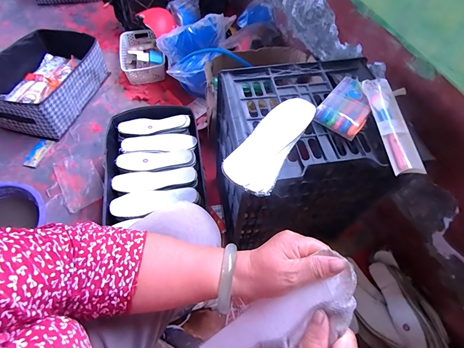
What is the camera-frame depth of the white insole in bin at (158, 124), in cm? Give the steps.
Opposite edges: (117, 129), (190, 122)
True span parallel to the image plane ~ 24.4 cm
Span in pixels = sqrt((190 - 117)**2 + (129 - 122)**2) = 73 px
Focal length ~ 270 px
Distance = focal length * true span / span in pixels = 270 * 24.4 / 73 = 90.2 cm
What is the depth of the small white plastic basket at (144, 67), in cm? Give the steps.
Opposite edges: (142, 29), (142, 84)
True span parallel to the image plane ~ 25.7 cm
Span in pixels = 84 - 29 = 55 px
Distance = focal length * true span / span in pixels = 270 * 25.7 / 55 = 126.2 cm
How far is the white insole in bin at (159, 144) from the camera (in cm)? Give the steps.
Opposite edges: (121, 144), (197, 141)
True span parallel to the image plane ~ 24.4 cm
Span in pixels = sqrt((197 - 121)**2 + (144 - 141)**2) = 76 px
Distance = focal length * true span / span in pixels = 270 * 24.4 / 76 = 86.7 cm
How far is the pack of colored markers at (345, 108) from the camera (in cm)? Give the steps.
Opposite edges: (357, 79), (319, 123)
True span parallel to the image plane ~ 11.2 cm
Span in pixels = sqrt((357 - 319)**2 + (123 - 79)**2) = 58 px
Distance = focal length * true span / span in pixels = 270 * 11.2 / 58 = 52.1 cm
